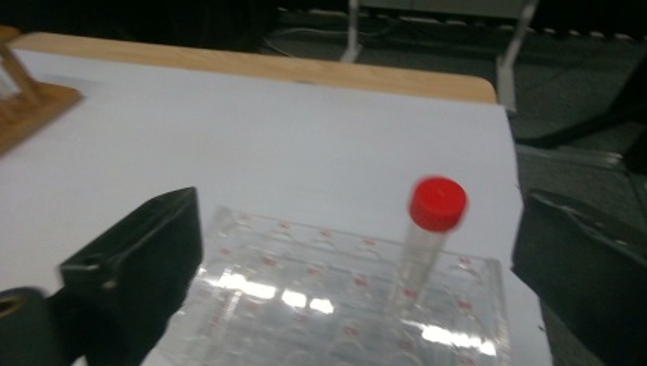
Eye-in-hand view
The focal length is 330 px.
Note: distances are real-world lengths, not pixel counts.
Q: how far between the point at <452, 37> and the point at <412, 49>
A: I get 0.27 m.
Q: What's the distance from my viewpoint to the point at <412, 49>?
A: Somewhere near 1.76 m.
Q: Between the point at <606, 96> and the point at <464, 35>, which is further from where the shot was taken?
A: Probably the point at <464, 35>.
